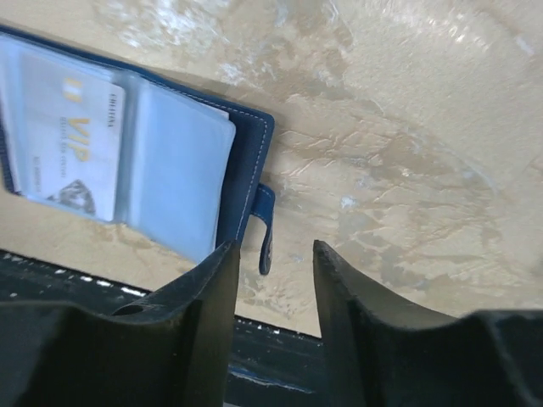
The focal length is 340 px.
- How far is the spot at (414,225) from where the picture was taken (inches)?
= 8.0
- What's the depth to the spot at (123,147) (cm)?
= 18.0
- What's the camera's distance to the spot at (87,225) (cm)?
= 22.9
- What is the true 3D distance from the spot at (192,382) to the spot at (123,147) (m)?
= 0.145
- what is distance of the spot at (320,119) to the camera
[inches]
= 7.0
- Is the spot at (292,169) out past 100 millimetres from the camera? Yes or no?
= Yes
